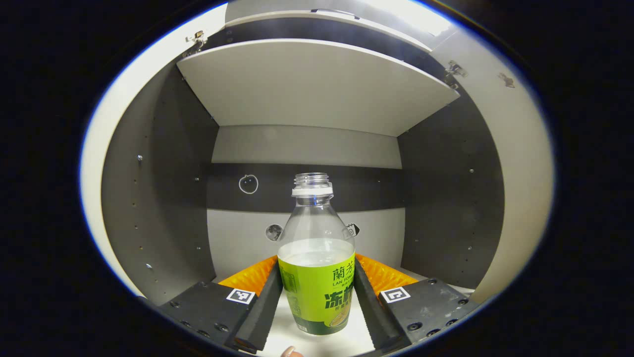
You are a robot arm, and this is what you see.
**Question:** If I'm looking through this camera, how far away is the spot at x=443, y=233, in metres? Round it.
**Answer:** It's roughly 0.23 m from the lens.

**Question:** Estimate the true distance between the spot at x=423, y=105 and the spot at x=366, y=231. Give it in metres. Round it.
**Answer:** roughly 0.35 m

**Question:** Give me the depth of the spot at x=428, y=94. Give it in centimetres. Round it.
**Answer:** 20 cm.

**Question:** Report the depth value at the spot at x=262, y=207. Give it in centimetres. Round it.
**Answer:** About 31 cm.

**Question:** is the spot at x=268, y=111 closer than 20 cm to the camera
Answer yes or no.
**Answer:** no

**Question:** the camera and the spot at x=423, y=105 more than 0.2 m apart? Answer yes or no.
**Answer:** yes

